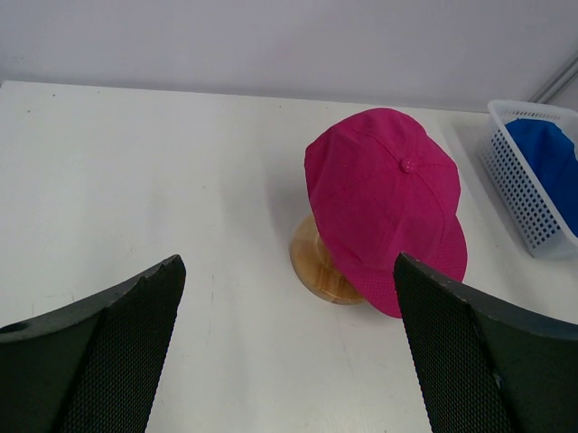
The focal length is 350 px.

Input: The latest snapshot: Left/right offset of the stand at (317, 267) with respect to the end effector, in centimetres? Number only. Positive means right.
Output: 3.9
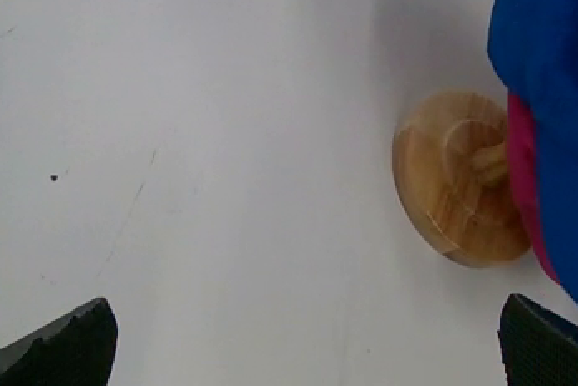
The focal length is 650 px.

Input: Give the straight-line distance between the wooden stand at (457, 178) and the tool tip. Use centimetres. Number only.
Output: 39.3
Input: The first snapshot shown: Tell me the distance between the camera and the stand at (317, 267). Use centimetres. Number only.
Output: 49.3
